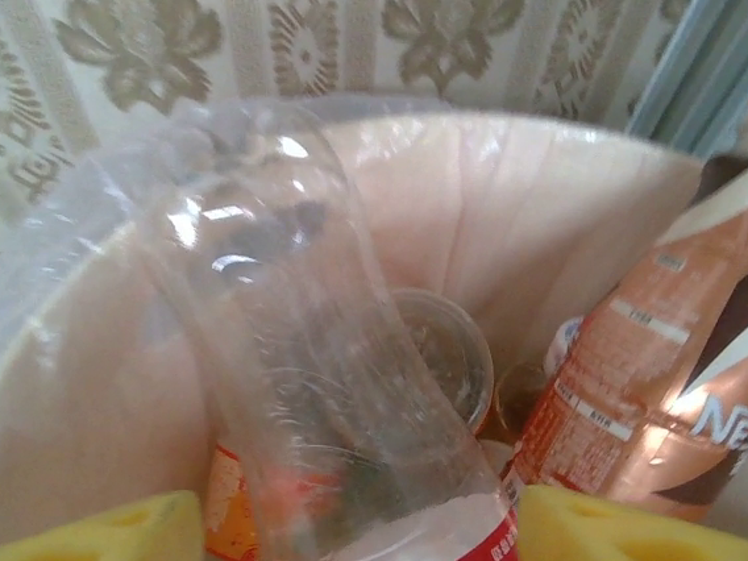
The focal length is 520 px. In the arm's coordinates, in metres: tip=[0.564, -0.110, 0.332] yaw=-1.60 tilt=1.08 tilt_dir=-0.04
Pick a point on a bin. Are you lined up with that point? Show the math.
Bin: at (46, 410)
Going straight down, the gripper lands at: (356, 553)
Error right in the picture ≈ -0.081 m
Error up in the picture ≈ 0.035 m
Picture right, in the arm's axes = (cos(yaw), sin(yaw)) = (cos(-1.60), sin(-1.60)) = (-0.029, -1.000)
Picture up, in the arm's axes = (-sin(yaw), cos(yaw)) = (1.000, -0.029)
Move = error right × picture right + error up × picture up = -0.081 × (-0.029, -1.000) + 0.035 × (1.000, -0.029) = (0.037, 0.080) m
Target = tip + move = (0.564, -0.110) + (0.037, 0.080) = (0.601, -0.030) m
Distance to move = √(0.037² + 0.080²) = 0.088 m
Lined up (within 0.02 m)? 0.088 ≥ 0.02, so no
